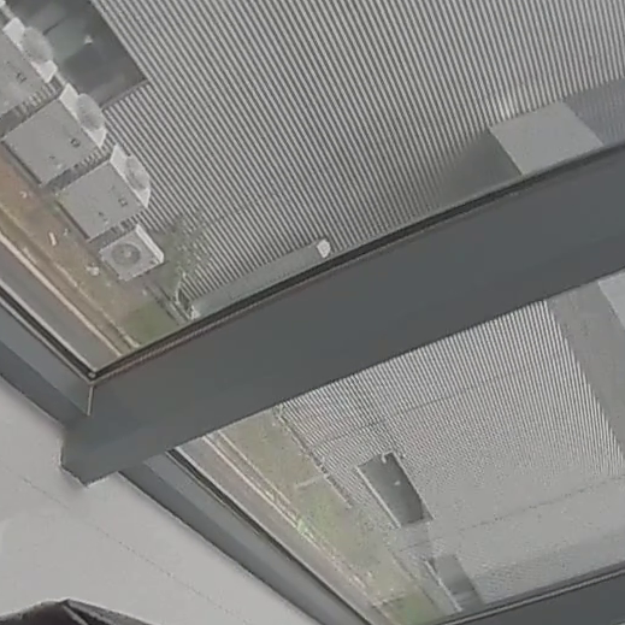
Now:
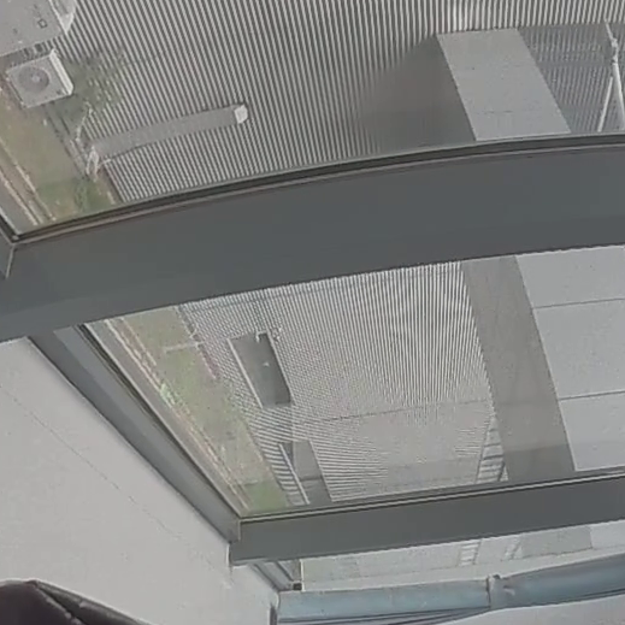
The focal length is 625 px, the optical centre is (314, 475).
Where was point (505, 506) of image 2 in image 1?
out of view
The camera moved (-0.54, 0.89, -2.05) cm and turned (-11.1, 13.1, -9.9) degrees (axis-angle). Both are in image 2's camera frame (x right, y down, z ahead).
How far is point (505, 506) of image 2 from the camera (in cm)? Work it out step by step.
In image 1: out of view, so can't triangulate
Depth ~ 221.5 cm
